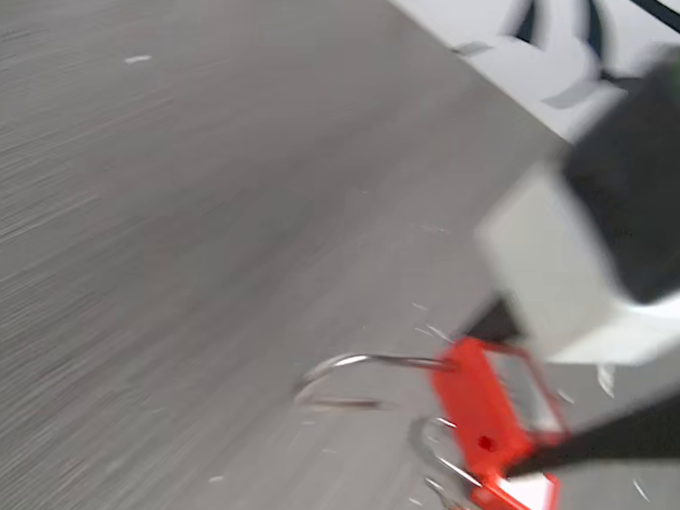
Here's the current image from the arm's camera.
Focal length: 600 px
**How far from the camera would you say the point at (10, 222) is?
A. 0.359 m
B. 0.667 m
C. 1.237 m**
A. 0.359 m

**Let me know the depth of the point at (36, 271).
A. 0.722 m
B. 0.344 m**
B. 0.344 m

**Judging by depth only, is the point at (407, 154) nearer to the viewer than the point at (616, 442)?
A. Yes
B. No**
B. No

